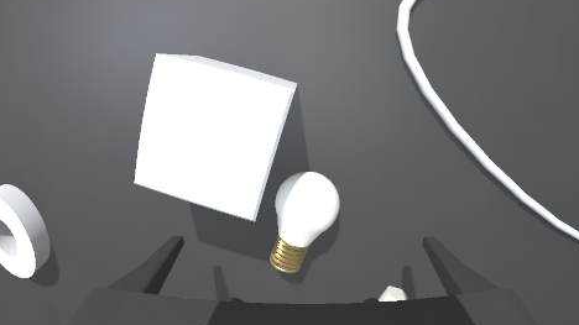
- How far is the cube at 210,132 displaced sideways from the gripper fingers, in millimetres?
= 30 to the left
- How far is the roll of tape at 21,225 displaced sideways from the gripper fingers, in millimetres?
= 187 to the left
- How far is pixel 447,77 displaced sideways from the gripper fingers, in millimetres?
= 72 to the right
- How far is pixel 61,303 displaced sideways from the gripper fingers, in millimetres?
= 205 to the left
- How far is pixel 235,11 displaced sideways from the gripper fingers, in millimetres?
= 31 to the left
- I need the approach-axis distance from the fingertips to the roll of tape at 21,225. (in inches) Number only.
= 0.7
